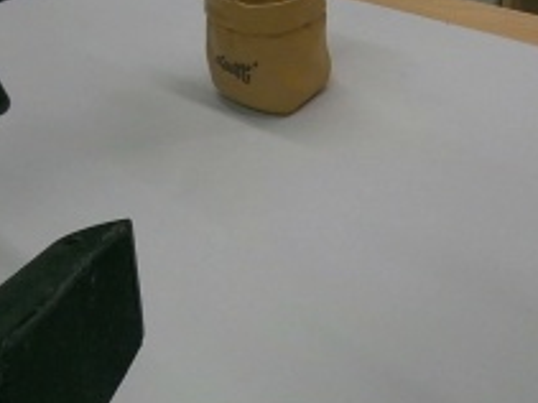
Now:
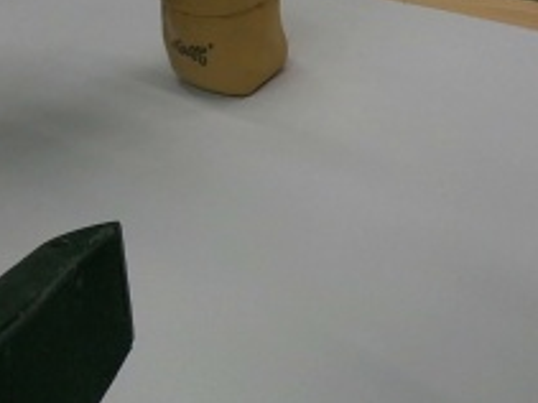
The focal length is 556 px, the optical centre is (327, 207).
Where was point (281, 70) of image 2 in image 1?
[323, 90]
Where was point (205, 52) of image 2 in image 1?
[249, 70]
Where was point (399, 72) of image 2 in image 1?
[441, 96]
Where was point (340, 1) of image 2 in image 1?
[380, 19]
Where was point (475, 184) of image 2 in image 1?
[521, 219]
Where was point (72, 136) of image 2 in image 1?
[112, 148]
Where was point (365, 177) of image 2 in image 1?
[408, 205]
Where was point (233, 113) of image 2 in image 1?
[273, 132]
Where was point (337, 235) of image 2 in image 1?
[380, 266]
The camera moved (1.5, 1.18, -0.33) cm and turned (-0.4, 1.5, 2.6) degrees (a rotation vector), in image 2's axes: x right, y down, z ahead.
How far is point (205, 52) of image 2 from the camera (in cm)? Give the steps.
Match in image 1: (249, 70)
Lens distortion: small
Without the rotation = (249, 70) rotated by (0.4, -1.5, -2.6) degrees = (228, 69)
Shift in x = 228 - 205 = 23 px
Pixels from centre = 228 - 327 = -99 px
Depth = (focal length × move right - pixels from centre × move ahead) / shift = (556 × 1.5 - (-99) × (-0.33)) / 23 = (834 - 32.67) / 23 = 801.33 / 23 = 34.8 cm
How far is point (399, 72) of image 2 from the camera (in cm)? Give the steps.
Match in image 1: (441, 96)
Lens distortion: small
Without the rotation = (441, 96) rotated by (0.4, -1.5, -2.6) degrees = (421, 88)
Shift in x = 421 - 399 = 22 px
Pixels from centre = 421 - 327 = 94 px
Depth = (focal length × move right - pixels from centre × move ahead) / shift = (556 × 1.5 - 94 × (-0.33)) / 22 = (834 - (-31.02)) / 22 = 865.02 / 22 = 39.3 cm
